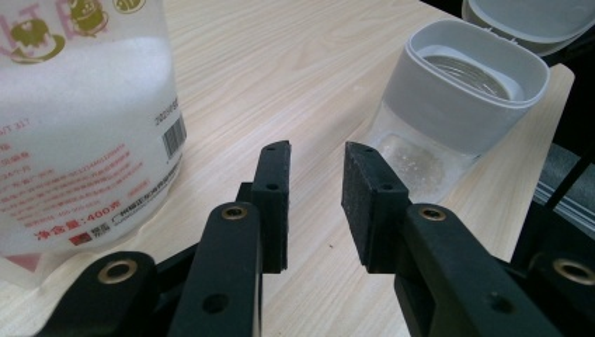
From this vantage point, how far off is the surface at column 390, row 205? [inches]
3.2 in, roughly.
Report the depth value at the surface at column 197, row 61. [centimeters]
Roughly 30.2 cm from the viewpoint.
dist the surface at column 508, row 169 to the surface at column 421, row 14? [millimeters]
The distance is about 290 mm.
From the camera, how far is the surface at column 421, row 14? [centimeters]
That's 44.7 cm.
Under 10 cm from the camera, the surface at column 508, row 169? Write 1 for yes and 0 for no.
0
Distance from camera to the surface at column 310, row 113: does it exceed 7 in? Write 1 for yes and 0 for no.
1
